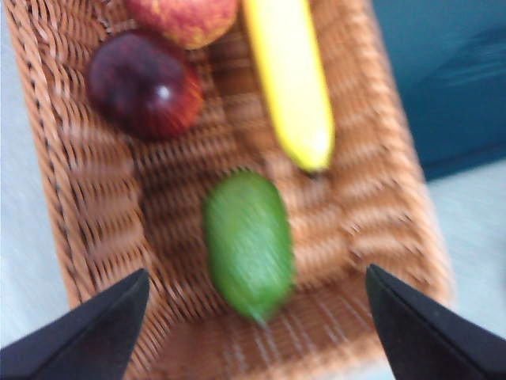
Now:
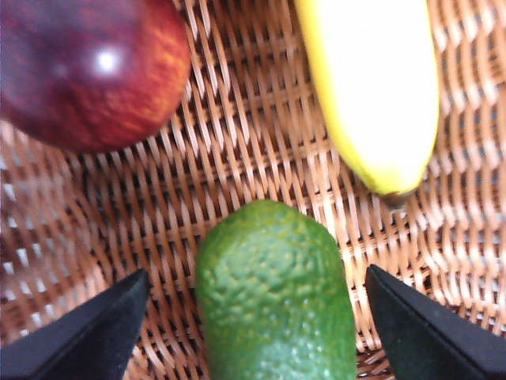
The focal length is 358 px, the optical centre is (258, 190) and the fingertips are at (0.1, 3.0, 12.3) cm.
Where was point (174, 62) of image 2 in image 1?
[196, 95]
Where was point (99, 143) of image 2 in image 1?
[158, 134]
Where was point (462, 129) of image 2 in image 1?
[347, 140]
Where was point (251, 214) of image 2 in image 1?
[236, 177]
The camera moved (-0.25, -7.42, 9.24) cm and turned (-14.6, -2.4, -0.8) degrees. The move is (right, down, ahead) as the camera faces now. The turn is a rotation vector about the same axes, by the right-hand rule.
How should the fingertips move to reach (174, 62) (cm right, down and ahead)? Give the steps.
Match in image 1: (196, 95)
Lens distortion: small
Without the rotation = (196, 95) rotated by (14.6, 2.4, 0.8) degrees = (208, -12)
Disparity in y = -12 - 62 = -74 px
Pixels from centre = -12 - 190 = -202 px
Depth = (focal length * move down - pixels from centre * move ahead) / disparity = (358 * (-7.42) - (-202) * 9.24) / (-74) = (-2656.36 - (-1866.48)) / (-74) = -789.88 / (-74) = 10.7 cm
Right of the camera = (x - centre x) * depth / focal length = (174 - 258) * 10.7 / 358 = -2.5 cm
Down from the camera = (y - centre y) * depth / focal length = (62 - 190) * 10.7 / 358 = -3.8 cm
Offset = (right, down, depth) - fingertips = (-2.5, -3.8, 10.7) - (0.1, 3.0, 12.3) = (-2.6, -6.8, -1.6) cm
Is that point where the fingertips would close? no
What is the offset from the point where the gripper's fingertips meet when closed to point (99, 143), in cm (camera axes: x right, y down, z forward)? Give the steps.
Match in image 1: (158, 134)
Lens distortion: small
Without the rotation = (158, 134) rotated by (14.6, 2.4, 0.8) degrees = (169, 34)
Disparity in y = 34 - 143 = -109 px
Pixels from centre = 34 - 190 = -156 px
Depth = (focal length * move down - pixels from centre * move ahead) / disparity = (358 * (-7.42) - (-156) * 9.24) / (-109) = (-2656.36 - (-1441.44)) / (-109) = -1214.92 / (-109) = 11.1 cm
Right of the camera = (x - centre x) * depth / focal length = (99 - 258) * 11.1 / 358 = -4.9 cm
Down from the camera = (y - centre y) * depth / focal length = (143 - 190) * 11.1 / 358 = -1.5 cm
Offset = (right, down, depth) - fingertips = (-4.9, -1.5, 11.1) - (0.1, 3.0, 12.3) = (-5.0, -4.5, -1.2) cm
Is that point where the fingertips would close? no
